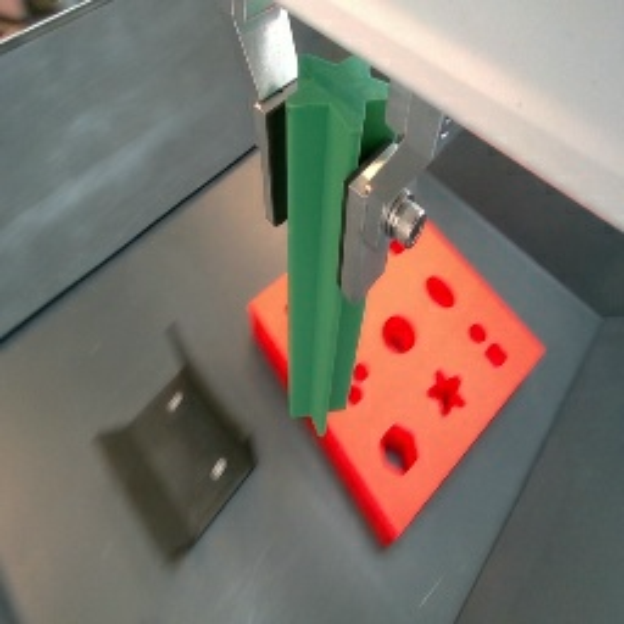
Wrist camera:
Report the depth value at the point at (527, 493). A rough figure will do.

about 0.38 metres

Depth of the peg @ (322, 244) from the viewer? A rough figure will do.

about 0.15 metres

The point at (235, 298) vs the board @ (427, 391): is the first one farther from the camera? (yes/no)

yes

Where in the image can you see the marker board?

marker board not found

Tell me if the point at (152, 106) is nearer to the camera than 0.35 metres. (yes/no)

no

